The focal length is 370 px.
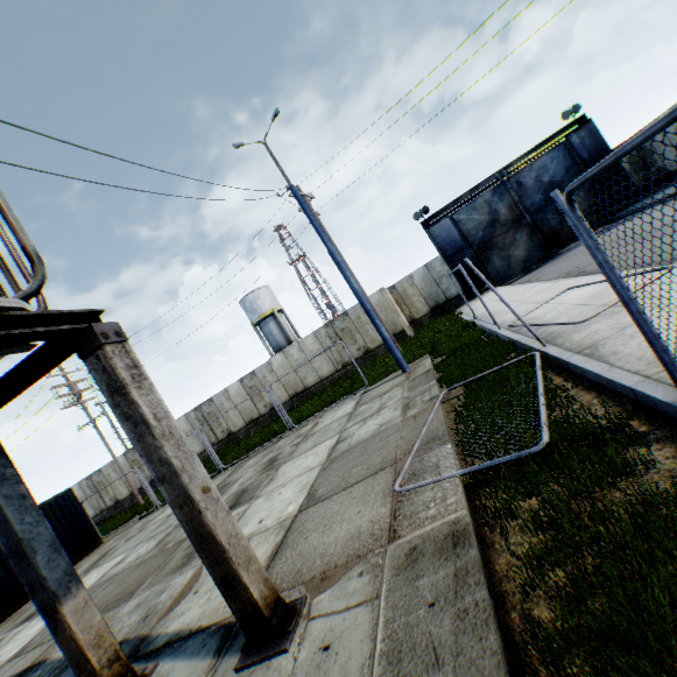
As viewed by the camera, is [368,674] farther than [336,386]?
No

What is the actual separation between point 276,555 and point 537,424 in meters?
3.97

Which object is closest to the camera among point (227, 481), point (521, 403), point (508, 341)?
point (521, 403)

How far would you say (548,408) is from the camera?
494 cm

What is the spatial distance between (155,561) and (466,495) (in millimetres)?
8156

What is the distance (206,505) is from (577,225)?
168 inches

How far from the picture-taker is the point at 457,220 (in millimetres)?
24176

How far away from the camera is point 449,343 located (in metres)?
13.1

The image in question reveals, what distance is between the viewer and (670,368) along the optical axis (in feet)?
10.7

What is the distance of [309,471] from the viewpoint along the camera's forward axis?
838 centimetres

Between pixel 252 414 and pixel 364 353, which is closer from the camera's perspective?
pixel 364 353

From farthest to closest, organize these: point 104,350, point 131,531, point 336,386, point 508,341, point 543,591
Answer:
1. point 336,386
2. point 131,531
3. point 508,341
4. point 104,350
5. point 543,591

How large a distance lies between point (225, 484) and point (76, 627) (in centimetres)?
940

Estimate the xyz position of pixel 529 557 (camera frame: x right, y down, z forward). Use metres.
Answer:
(1.44, 1.66, 2.85)

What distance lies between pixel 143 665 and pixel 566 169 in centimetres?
2812

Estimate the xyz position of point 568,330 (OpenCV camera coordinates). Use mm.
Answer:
(4366, -152, 7138)

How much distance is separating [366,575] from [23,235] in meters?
4.50

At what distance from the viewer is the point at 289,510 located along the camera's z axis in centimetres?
669

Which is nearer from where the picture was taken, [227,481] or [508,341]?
[508,341]

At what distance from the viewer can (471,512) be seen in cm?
392

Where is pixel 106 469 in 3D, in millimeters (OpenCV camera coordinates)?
(-17239, 9705, 27643)

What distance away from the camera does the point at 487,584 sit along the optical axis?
286cm

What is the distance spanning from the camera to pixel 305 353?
77.4ft
